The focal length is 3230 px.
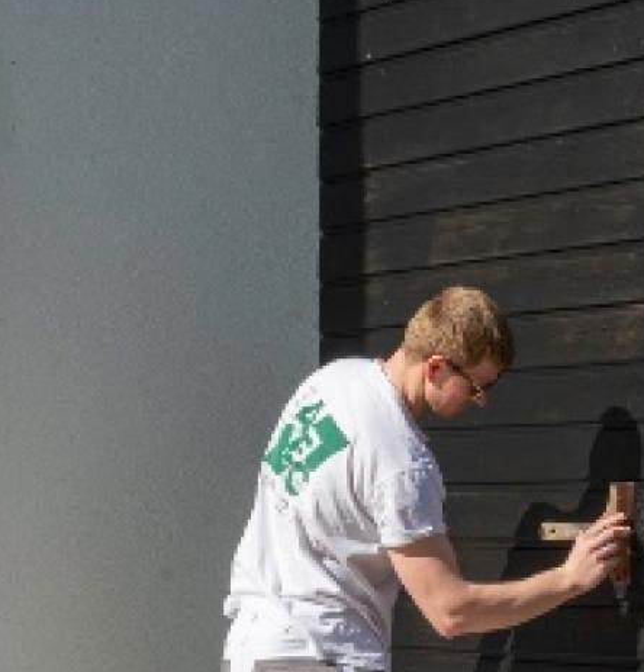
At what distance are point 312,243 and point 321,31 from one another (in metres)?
0.48

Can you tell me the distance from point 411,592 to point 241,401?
1.14 m

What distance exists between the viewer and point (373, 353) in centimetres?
711

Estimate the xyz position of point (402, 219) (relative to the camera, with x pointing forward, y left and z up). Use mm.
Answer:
(7007, -175, 252)

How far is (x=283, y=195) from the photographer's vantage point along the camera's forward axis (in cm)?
729

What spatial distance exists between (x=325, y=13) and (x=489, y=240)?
2.79 ft

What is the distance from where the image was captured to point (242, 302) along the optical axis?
7239mm

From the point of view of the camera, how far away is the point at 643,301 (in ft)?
20.5

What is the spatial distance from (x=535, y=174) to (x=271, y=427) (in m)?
1.03

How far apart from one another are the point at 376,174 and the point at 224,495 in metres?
0.80

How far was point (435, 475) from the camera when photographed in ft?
20.5

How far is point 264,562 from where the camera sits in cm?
636

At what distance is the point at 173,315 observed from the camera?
7.17 m

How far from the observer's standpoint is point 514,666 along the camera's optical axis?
21.8ft

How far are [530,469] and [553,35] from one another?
2.90ft

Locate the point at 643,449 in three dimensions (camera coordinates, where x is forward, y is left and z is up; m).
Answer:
(6.24, -0.62, -0.22)

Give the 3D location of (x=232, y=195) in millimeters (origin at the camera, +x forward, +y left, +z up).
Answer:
(7227, 199, 314)

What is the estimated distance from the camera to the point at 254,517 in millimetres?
6421
